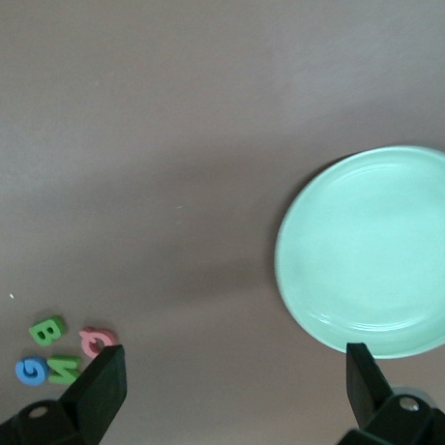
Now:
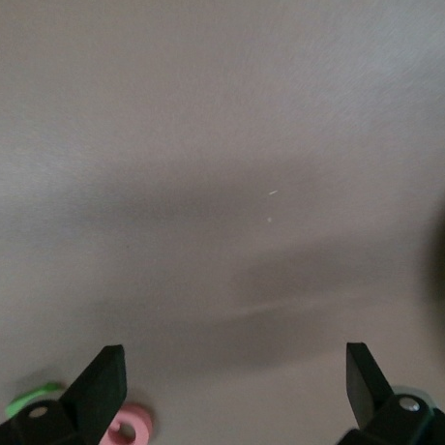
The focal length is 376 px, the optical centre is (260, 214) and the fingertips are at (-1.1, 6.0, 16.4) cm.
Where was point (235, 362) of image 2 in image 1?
[163, 303]
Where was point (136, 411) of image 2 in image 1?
[105, 333]
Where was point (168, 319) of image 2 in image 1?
[124, 276]
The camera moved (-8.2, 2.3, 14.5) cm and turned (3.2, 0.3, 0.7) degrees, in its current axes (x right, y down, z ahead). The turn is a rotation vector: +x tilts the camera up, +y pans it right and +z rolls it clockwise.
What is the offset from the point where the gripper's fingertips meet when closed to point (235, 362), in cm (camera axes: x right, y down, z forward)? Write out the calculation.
Same point in image 1: (163, 303)
Lens distortion: small
Without the rotation = (163, 303) rotated by (-3.2, -0.3, -0.7) degrees = (161, 327)
Parallax in x = 161 - 235 = -74 px
Pixels from centre = 161 - 260 = -99 px
Depth = (focal length * move right - pixels from centre * move ahead) / parallax = (376 * (-8.2) - (-99) * 14.5) / (-74) = (-3083.2 - (-1435.5)) / (-74) = -1647.7 / (-74) = 22.3 cm
Right of the camera = (x - centre x) * depth / focal length = (235 - 260) * 22.3 / 376 = -1.5 cm
Down from the camera = (y - centre y) * depth / focal length = (362 - 214) * 22.3 / 376 = 8.8 cm
Offset = (right, down, depth) - fingertips = (-1.5, 8.8, 22.3) - (-1.1, 6.0, 16.4) = (-0.4, 2.8, 5.9) cm
Between the fingers? no
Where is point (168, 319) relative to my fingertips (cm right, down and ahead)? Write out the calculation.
Same point in image 1: (124, 276)
Lens distortion: small
Without the rotation = (124, 276) rotated by (-3.2, -0.3, -0.7) degrees = (121, 300)
Parallax in x = 121 - 168 = -47 px
Pixels from centre = 121 - 260 = -139 px
Depth = (focal length * move right - pixels from centre * move ahead) / parallax = (376 * (-8.2) - (-139) * 14.5) / (-47) = (-3083.2 - (-2015.5)) / (-47) = -1067.7 / (-47) = 22.7 cm
Right of the camera = (x - centre x) * depth / focal length = (168 - 260) * 22.7 / 376 = -5.6 cm
Down from the camera = (y - centre y) * depth / focal length = (319 - 214) * 22.7 / 376 = 6.3 cm
Offset = (right, down, depth) - fingertips = (-5.6, 6.3, 22.7) - (-1.1, 6.0, 16.4) = (-4.5, 0.3, 6.3) cm
Between the fingers? no
